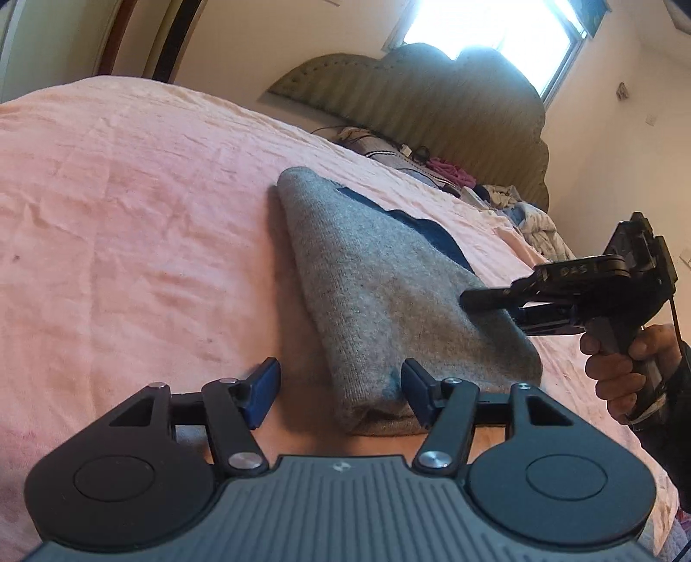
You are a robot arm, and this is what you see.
Query: Looking at this photo, is the pink bed sheet @ 130,216 or the padded headboard @ 432,108 farther from where the picture was taken?
Result: The padded headboard.
Query: Along the viewing direction, how far away is the folded grey knit garment @ 389,281, in centimeters?
Result: 19.2 cm.
Query: Depth estimate for pixel 251,41, please. In centimeters, please.
Result: 97.3 cm.
Query: Looking at this photo, would you say pixel 298,239 is nearer to the camera than pixel 217,143?
Result: Yes.
Query: Is pixel 164,317 farther from the camera than pixel 165,235?
Result: No.
Query: how far away is pixel 520,288 from the camera in this shot
In centimeters, please.
Result: 20.3 cm.
Query: Can you estimate how far pixel 298,239 is from the folded grey knit garment @ 389,281, in centimeters?
Result: 7.1 cm.
Query: how far apart the pink bed sheet @ 130,216 and the padded headboard @ 432,108
In centimeters, please.
Result: 153.0 cm.
